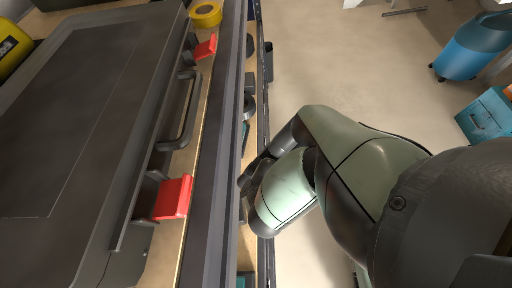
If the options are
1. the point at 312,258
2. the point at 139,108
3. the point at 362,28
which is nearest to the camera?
the point at 139,108

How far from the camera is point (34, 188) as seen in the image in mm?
147

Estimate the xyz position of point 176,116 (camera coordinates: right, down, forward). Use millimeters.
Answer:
(-100, -35, 239)

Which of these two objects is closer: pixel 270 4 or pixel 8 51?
pixel 8 51

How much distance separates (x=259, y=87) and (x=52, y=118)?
3.041 feet

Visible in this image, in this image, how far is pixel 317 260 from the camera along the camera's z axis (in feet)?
3.90

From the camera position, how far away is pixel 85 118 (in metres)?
0.18

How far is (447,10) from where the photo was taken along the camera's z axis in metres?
2.22

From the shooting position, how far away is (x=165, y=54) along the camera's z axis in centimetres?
22.3

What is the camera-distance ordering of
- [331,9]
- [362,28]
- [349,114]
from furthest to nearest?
[331,9] → [362,28] → [349,114]

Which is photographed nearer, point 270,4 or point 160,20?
point 160,20

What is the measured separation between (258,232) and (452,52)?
2305 millimetres

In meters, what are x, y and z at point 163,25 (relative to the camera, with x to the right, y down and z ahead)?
(-0.121, -0.155, 0.249)

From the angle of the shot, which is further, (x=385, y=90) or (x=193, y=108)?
(x=385, y=90)

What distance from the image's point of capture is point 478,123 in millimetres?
1357

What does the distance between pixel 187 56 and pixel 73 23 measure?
0.19 metres

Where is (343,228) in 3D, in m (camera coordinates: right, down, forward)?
(0.029, 0.028, 0.063)

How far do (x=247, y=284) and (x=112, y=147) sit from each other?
0.60 m

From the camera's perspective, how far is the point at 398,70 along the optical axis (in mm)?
1866

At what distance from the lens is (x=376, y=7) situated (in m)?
2.43

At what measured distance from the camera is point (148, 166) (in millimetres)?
181

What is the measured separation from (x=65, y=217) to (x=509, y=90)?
2.06 m

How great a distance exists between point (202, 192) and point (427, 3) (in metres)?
3.52
